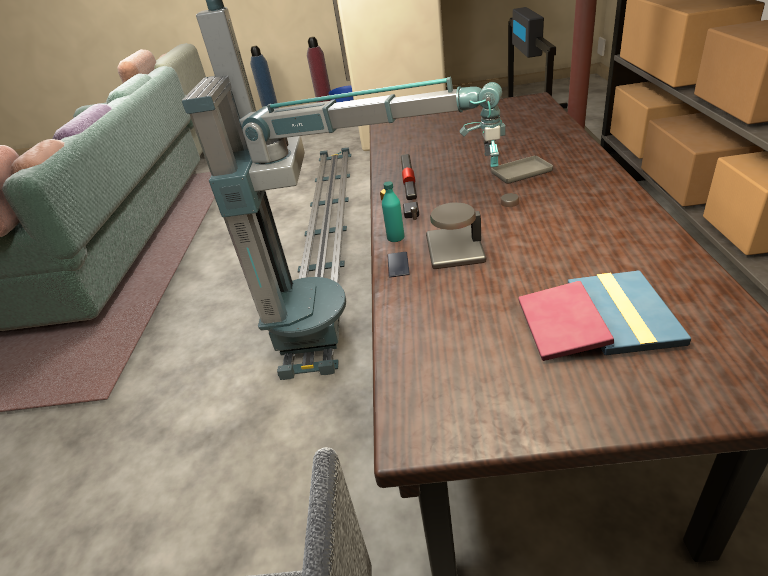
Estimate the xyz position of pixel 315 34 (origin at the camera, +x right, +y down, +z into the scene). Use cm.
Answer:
(-72.0, -266.6, 540.7)

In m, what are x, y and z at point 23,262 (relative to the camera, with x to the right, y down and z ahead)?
(-1.890, -0.134, 2.695)

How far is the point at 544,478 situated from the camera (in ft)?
6.205

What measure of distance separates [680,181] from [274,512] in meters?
2.382

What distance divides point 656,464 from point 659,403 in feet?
2.945

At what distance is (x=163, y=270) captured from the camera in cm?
344.8

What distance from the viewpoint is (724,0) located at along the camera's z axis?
2.382m

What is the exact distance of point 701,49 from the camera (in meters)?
2.360

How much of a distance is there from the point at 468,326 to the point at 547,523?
82.6 cm

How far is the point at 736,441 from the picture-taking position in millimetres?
1072

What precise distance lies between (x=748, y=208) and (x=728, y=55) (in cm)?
62.3

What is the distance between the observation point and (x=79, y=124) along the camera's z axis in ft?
9.920

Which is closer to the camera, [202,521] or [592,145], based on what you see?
[202,521]

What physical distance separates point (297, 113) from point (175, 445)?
150.3 centimetres

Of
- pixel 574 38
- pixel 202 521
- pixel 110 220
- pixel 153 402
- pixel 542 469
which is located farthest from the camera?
pixel 110 220

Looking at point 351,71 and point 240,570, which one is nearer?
point 240,570

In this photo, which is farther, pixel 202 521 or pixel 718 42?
pixel 718 42

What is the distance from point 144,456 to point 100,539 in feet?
1.192

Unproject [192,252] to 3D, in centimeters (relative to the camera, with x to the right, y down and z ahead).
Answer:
(-135.2, -25.1, 363.1)

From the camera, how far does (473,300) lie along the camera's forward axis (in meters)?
1.539

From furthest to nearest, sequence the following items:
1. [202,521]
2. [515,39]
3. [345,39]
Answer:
[345,39], [515,39], [202,521]

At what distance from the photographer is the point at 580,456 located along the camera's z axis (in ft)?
3.572

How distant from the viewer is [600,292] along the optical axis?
4.749 ft
